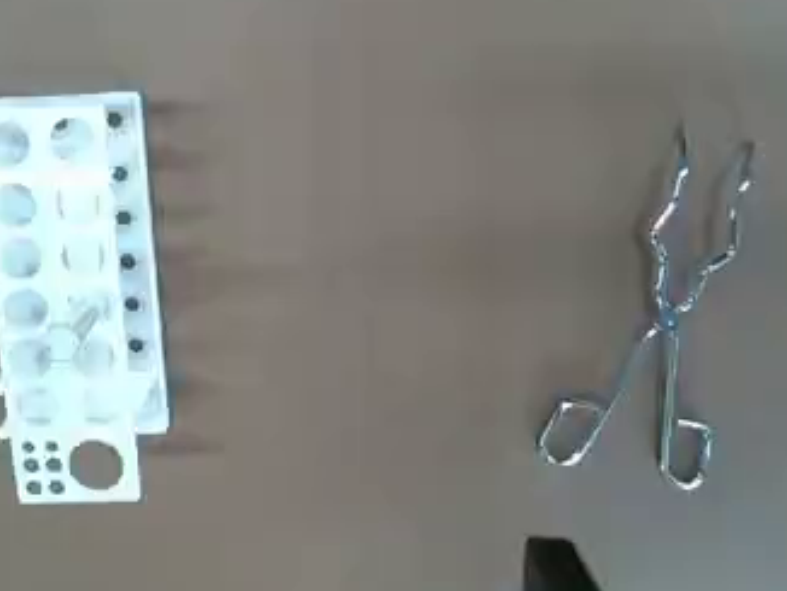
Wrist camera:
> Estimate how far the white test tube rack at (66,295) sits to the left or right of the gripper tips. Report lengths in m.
Estimate: 0.125 metres to the left.
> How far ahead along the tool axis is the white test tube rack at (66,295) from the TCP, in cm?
The white test tube rack at (66,295) is 34.3 centimetres ahead.
